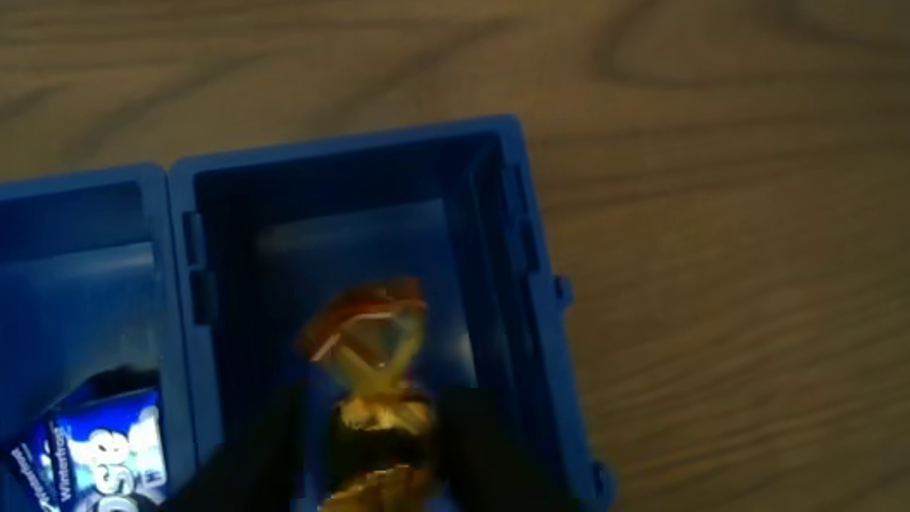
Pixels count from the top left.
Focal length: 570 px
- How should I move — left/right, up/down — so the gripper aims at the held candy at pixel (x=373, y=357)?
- Left by 0.2 cm, then up by 1.2 cm.
